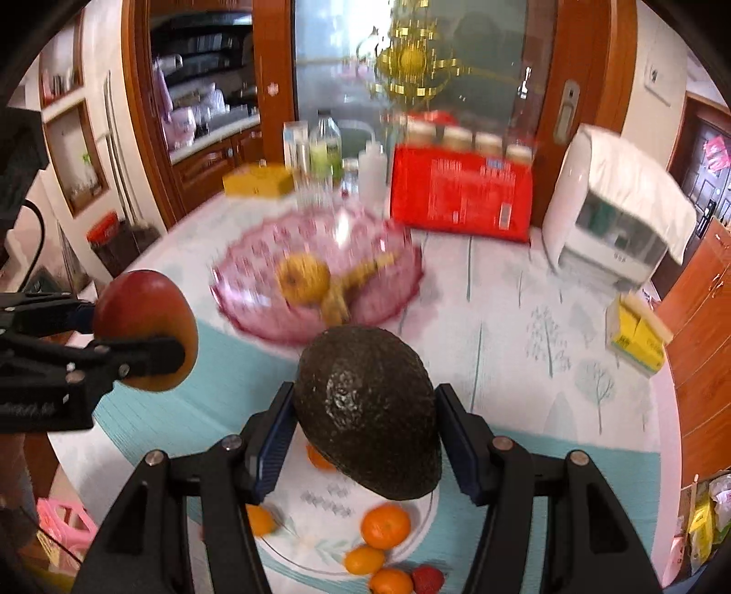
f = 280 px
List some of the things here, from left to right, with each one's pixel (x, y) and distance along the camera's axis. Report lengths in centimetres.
1. pink glass bowl: [245, 288]; 35.4 cm
2. small orange fruit: [262, 523]; 18.8 cm
3. yellow box: [273, 181]; 56.3 cm
4. yellow round fruit: [303, 279]; 33.9 cm
5. clear drinking glass: [312, 192]; 54.4 cm
6. small orange fruit: [315, 458]; 23.0 cm
7. clear green bottle: [325, 141]; 53.9 cm
8. white plastic bottle: [372, 161]; 51.7 cm
9. small orange fruit: [385, 526]; 18.6 cm
10. red plastic package: [433, 188]; 44.8 cm

